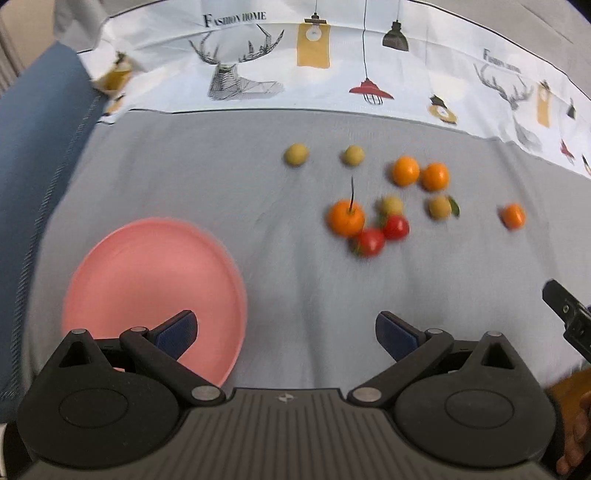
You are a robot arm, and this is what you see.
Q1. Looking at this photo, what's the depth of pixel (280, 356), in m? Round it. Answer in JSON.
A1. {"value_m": 0.24}

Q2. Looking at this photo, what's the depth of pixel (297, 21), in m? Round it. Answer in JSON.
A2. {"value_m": 0.38}

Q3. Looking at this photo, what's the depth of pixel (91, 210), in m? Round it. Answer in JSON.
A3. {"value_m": 0.28}

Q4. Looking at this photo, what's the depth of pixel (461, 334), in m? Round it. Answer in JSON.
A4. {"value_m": 0.24}

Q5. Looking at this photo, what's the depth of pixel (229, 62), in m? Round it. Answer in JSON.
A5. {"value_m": 0.41}

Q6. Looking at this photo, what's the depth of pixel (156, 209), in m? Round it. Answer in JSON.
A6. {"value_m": 0.30}

